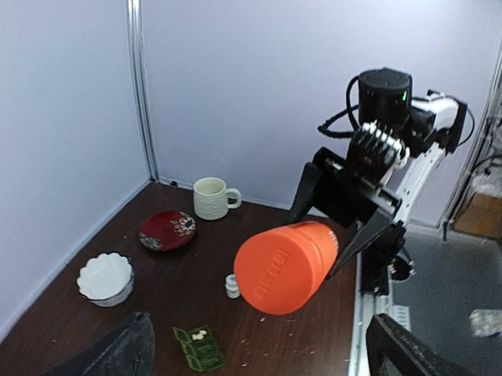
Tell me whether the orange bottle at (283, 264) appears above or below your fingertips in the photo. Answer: above
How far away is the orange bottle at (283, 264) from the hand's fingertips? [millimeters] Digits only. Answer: 57
